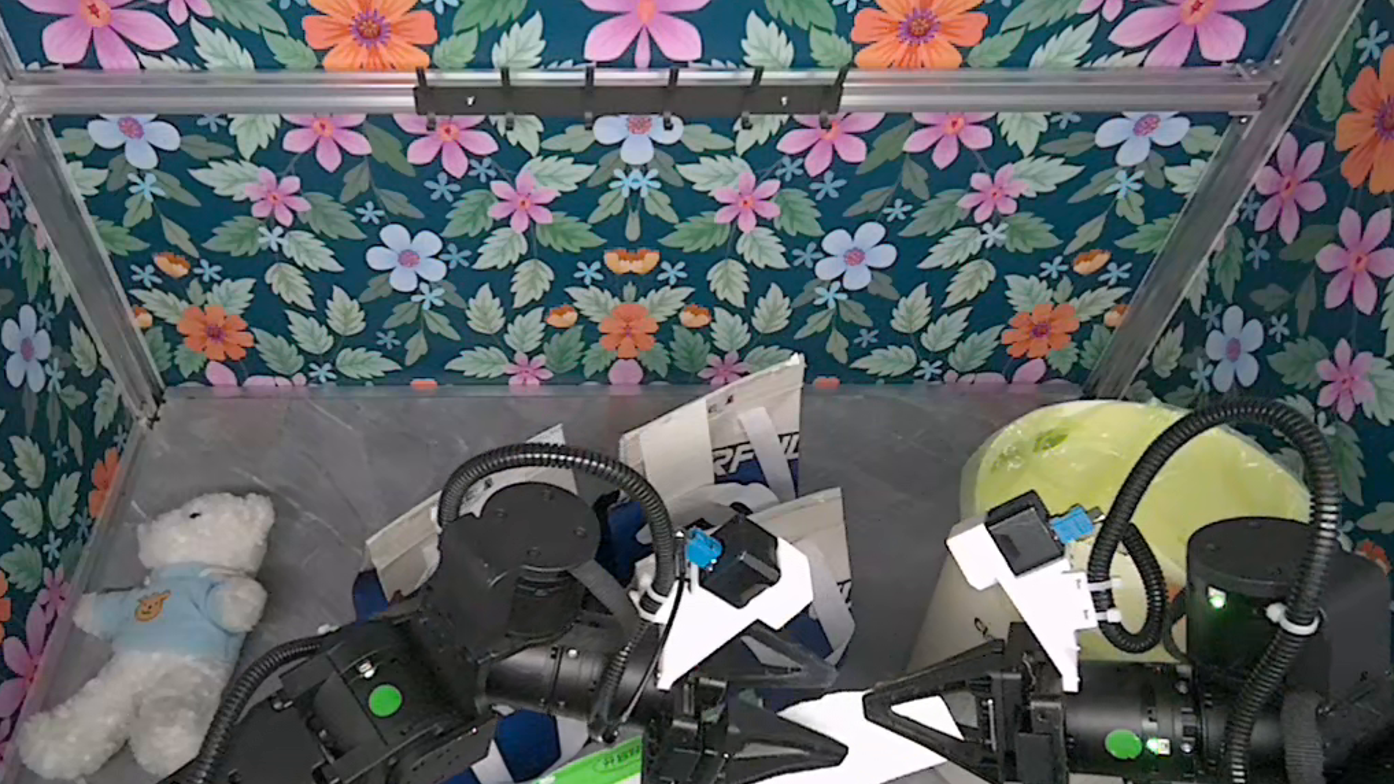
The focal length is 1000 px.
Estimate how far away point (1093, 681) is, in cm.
48.5
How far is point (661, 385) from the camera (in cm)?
125.8
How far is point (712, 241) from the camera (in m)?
1.109
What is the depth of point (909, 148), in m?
1.022
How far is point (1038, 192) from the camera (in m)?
1.059
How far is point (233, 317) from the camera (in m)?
1.185
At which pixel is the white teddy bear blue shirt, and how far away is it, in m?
(170, 633), 0.942 m
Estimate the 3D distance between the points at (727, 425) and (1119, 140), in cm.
51.7
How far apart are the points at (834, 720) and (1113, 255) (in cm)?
81.9
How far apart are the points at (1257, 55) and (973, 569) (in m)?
0.768
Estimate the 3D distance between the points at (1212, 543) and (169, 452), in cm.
105.2
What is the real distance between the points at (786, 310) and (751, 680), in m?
0.708
